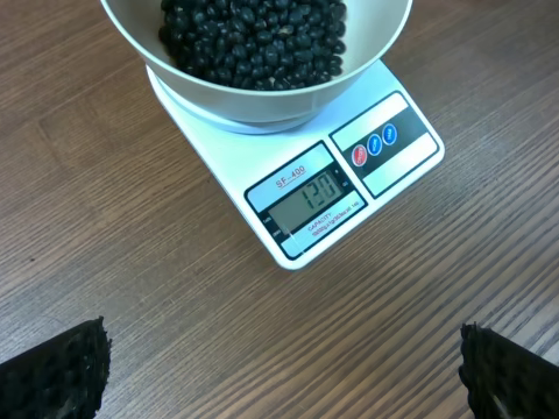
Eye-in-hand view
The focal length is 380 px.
The arm's lateral step to align the jaws with the scale at (304, 199) is 0.3 inches to the right.
In camera coordinates, the scale at (304, 199) has a depth of 9.9 inches.
